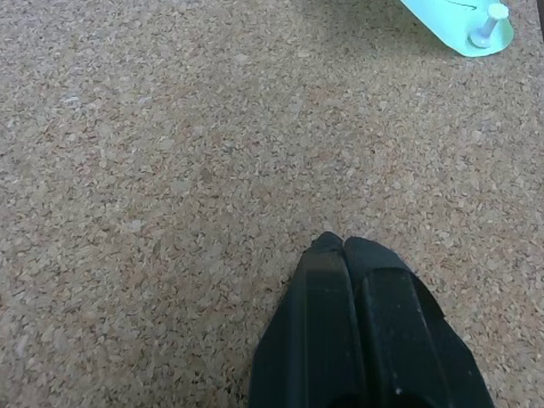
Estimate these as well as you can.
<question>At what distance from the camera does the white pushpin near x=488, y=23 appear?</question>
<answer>~5.3 inches</answer>
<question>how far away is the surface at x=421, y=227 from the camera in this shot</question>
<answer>~4.3 inches</answer>
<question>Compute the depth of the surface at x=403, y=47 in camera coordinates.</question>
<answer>~5.6 inches</answer>
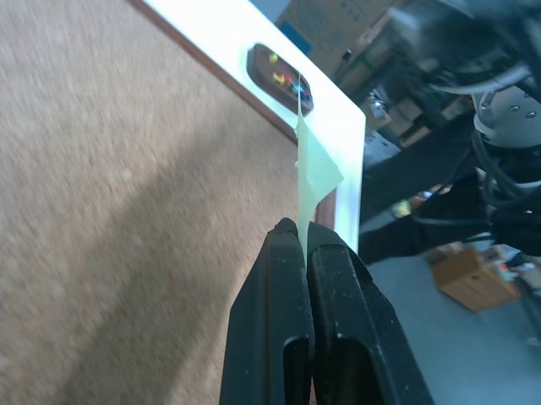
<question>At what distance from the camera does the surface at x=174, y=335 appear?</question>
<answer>~5.4 inches</answer>
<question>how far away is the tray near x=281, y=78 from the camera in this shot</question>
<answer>~14.8 inches</answer>
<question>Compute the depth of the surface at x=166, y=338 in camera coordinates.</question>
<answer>~5.3 inches</answer>
